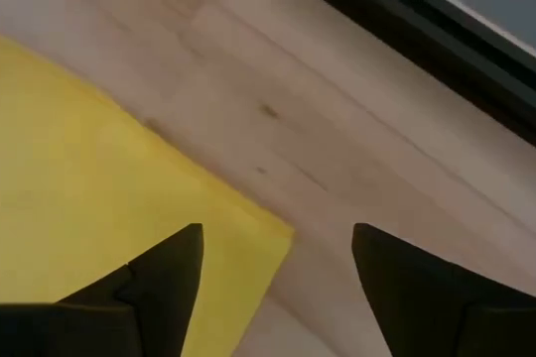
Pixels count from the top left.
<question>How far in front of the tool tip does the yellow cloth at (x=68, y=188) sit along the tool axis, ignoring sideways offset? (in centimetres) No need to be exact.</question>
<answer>~6 cm.</answer>
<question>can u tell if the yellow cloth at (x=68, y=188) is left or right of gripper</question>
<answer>Left.</answer>
